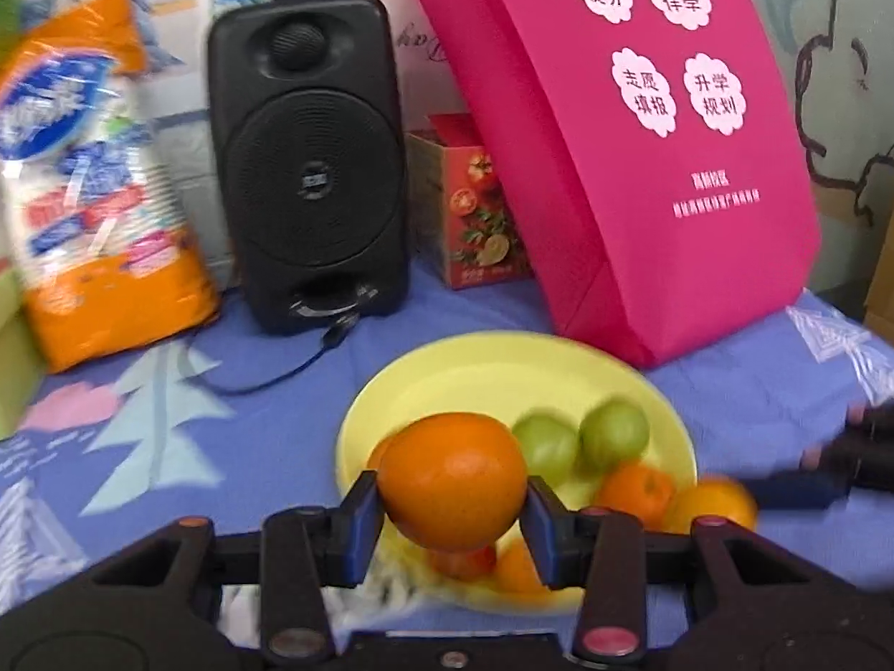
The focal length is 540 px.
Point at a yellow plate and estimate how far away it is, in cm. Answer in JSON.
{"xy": [482, 364], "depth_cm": 33.4}
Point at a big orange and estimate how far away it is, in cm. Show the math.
Location: (452, 481)
Edge pixels: (377, 482), (526, 482)
Size in pixels = 526 - 377 = 149 px
True size ≈ 3.9 cm
Depth = focal length · true size / size in pixels = 540 · 3.9 / 149 = 14.1 cm
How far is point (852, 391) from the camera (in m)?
0.317
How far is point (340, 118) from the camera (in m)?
0.310
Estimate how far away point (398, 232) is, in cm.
36.7
